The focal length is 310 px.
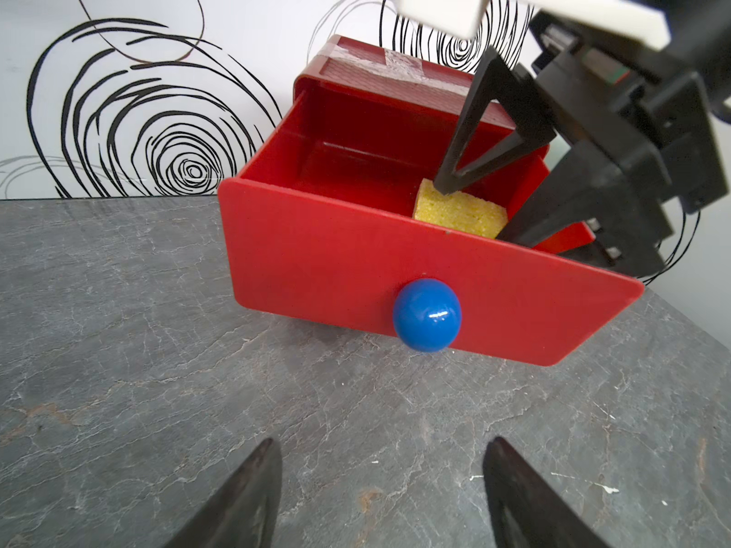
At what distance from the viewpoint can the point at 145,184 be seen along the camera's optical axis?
47.7cm

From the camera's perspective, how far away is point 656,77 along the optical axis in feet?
0.313

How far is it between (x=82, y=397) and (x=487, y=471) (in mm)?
312

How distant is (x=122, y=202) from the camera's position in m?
0.432

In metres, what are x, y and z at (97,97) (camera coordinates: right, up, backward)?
(-0.333, 0.207, -0.403)

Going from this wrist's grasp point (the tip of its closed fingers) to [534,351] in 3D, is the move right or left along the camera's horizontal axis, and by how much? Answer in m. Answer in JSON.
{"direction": "right", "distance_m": 0.086}

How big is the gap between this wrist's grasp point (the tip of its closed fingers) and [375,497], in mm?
186

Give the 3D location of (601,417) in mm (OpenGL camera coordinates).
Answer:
(267, -152, -331)

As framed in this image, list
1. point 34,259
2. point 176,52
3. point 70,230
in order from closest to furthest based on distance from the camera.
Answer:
1. point 34,259
2. point 70,230
3. point 176,52

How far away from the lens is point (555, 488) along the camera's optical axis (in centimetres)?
26.9

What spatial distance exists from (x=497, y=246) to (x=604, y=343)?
419 millimetres

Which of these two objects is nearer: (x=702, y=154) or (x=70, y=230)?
(x=702, y=154)

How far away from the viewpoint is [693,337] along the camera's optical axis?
466mm

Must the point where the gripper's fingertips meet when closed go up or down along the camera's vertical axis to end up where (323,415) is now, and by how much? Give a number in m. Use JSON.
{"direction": "down", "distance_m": 0.069}

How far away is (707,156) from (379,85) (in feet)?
0.653

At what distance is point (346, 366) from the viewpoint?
1.039 feet

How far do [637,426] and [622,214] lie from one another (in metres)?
0.363

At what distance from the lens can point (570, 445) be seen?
300 millimetres

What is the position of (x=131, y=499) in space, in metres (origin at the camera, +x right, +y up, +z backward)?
(-0.159, -0.144, -0.217)

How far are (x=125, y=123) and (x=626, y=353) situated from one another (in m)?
0.746

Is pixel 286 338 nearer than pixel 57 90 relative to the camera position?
Yes

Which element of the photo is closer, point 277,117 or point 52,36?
point 52,36

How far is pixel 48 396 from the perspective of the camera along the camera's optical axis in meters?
0.252

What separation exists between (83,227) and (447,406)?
1.514 feet

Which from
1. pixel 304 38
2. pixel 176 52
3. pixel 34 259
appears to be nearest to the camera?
pixel 34 259

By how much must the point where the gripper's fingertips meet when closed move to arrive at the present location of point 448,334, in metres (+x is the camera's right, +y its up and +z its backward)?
(0.030, 0.027, -0.034)

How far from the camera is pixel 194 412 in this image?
0.263 m
